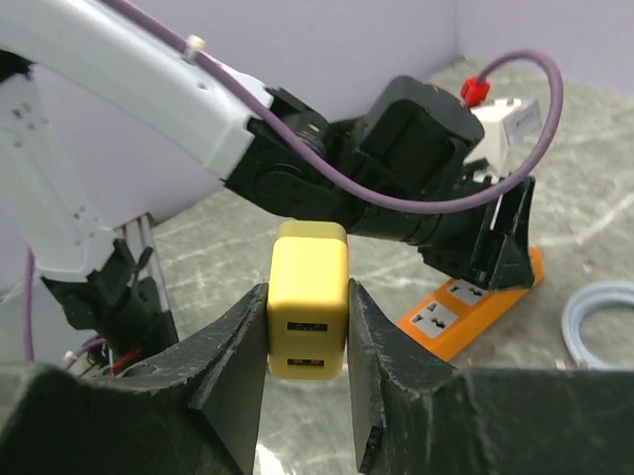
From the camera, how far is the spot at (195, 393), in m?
around 0.073 m
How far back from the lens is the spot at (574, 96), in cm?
around 63.3 cm
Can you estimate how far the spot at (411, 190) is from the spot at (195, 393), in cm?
around 23.5 cm
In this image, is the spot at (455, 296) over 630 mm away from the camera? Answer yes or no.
no
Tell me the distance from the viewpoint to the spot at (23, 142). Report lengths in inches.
around 13.3 in
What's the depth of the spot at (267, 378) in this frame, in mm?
around 442 mm
